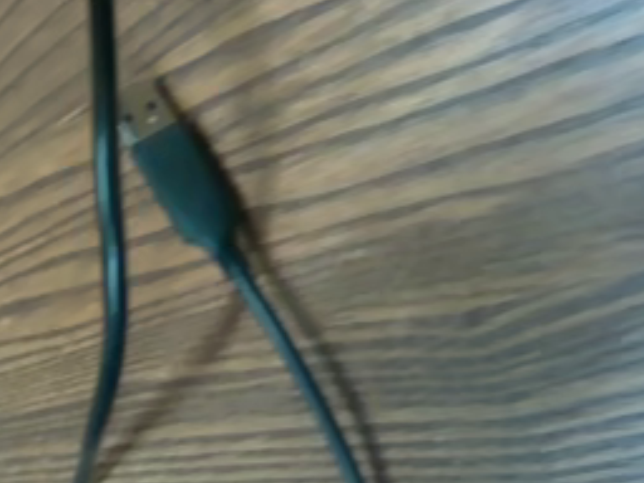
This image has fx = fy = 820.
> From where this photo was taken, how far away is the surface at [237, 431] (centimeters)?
about 20.3cm
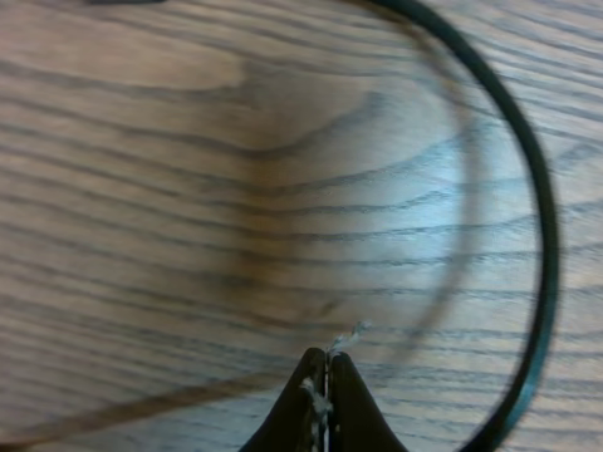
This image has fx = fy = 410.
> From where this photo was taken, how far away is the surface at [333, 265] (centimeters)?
about 11.9cm
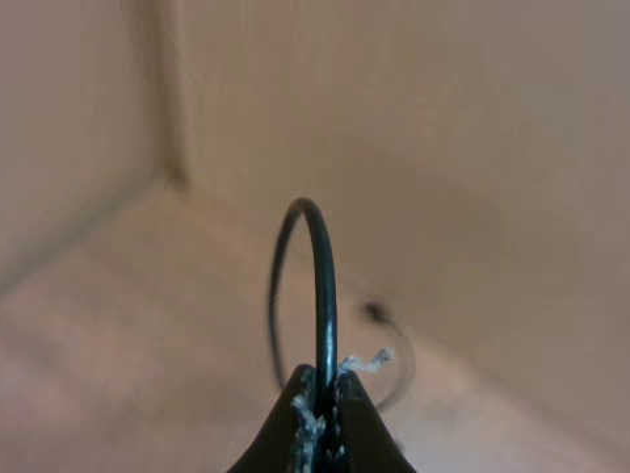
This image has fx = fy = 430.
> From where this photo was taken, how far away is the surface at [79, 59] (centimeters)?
about 44.0cm
